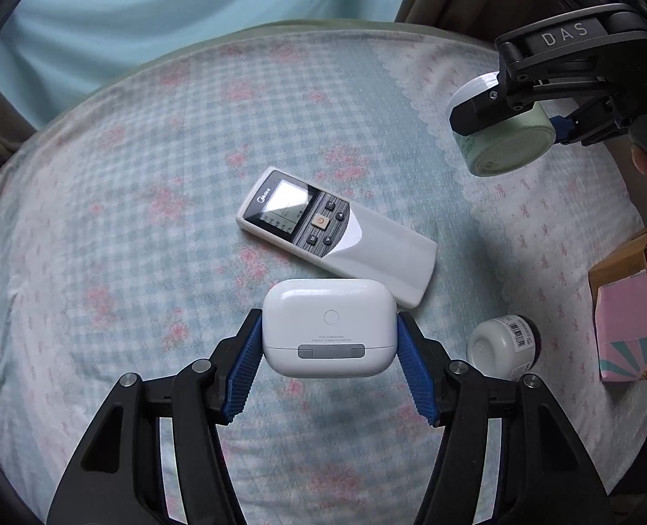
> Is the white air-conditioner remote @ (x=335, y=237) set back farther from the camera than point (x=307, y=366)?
Yes.
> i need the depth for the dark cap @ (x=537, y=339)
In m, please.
0.15 metres.
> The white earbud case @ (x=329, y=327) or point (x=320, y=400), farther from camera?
Point (x=320, y=400).
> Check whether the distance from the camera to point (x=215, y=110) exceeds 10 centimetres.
Yes.
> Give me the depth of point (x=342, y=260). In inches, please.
7 inches.
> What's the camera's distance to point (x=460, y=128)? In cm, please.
12 centimetres.
